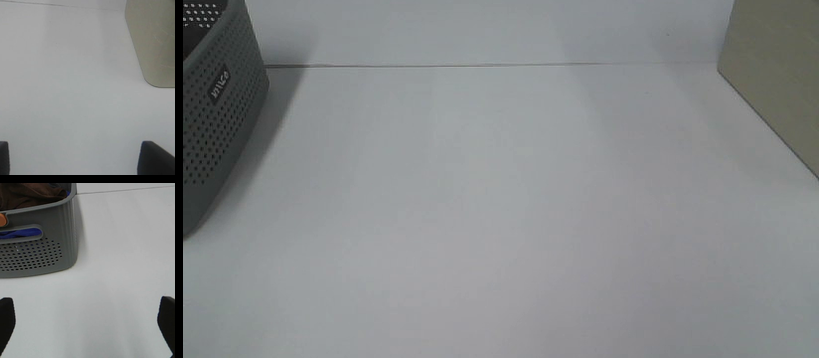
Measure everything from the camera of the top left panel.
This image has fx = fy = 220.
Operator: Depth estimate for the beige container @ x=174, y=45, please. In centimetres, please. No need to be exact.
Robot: 38 centimetres
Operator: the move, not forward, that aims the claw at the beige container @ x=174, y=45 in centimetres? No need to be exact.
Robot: 17 centimetres to the right; 2 centimetres up
